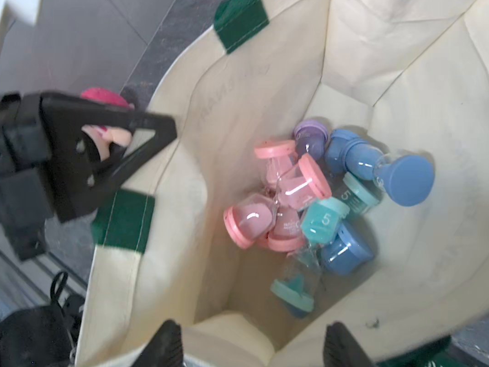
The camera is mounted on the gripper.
Operator: Estimate depth: the canvas bag seen at (x=402, y=42). Answer in centimeters.
Robot: about 23.6 cm
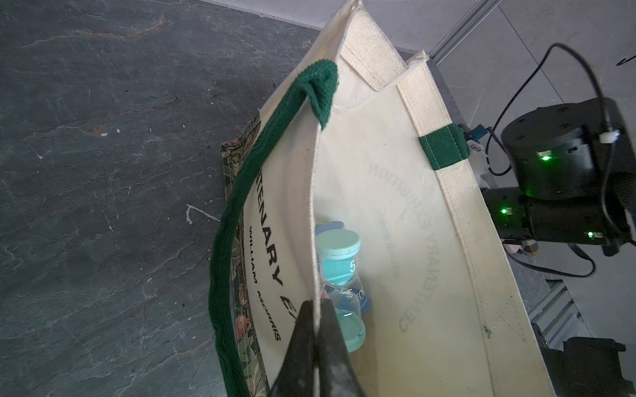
Operator: Estimate depth: the cream canvas bag seen at (x=396, y=205). Answer in centimeters.
Robot: about 25.4 cm
